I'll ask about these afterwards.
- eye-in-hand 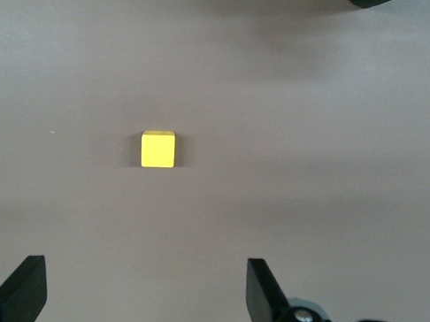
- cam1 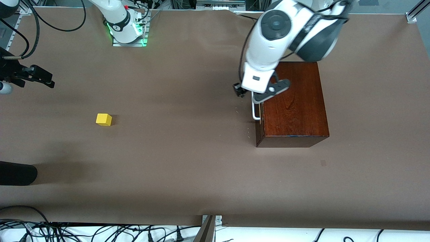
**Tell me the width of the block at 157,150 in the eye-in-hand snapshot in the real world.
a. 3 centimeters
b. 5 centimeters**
b

